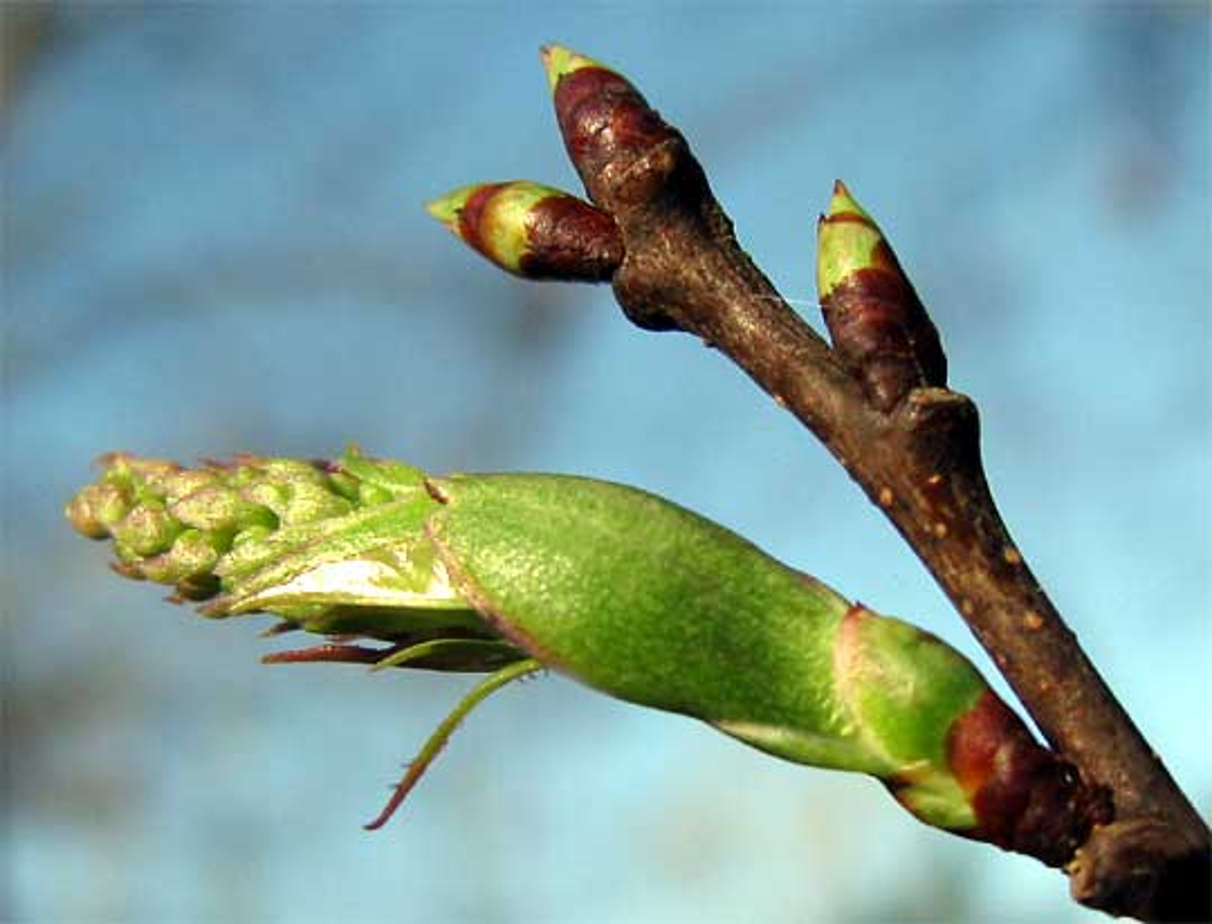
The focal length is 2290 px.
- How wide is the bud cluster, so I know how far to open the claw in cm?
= 0.4
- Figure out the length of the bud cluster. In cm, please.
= 1.1
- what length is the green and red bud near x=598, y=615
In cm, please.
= 3.3
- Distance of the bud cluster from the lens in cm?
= 7.6
